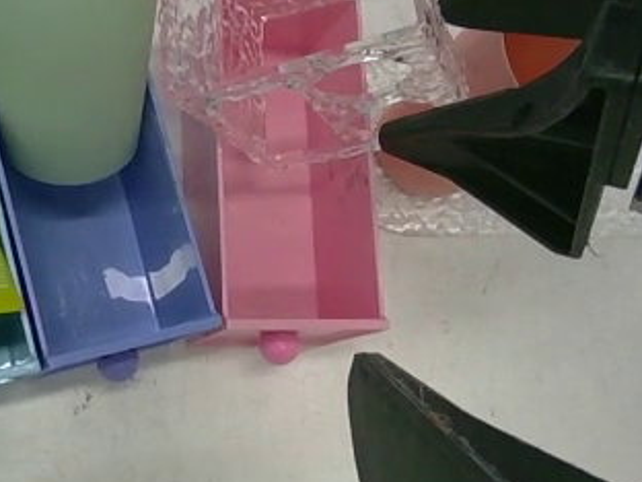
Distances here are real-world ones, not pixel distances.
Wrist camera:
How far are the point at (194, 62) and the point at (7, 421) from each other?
roughly 7.2 inches

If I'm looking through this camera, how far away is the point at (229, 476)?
roughly 15.5 inches

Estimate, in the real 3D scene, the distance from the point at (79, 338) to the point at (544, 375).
roughly 10.6 inches

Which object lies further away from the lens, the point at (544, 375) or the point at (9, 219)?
the point at (544, 375)

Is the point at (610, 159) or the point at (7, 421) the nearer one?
the point at (610, 159)

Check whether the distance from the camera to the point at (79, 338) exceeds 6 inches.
yes

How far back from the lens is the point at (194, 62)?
roughly 13.2 inches

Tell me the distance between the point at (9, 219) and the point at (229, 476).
roughly 6.8 inches

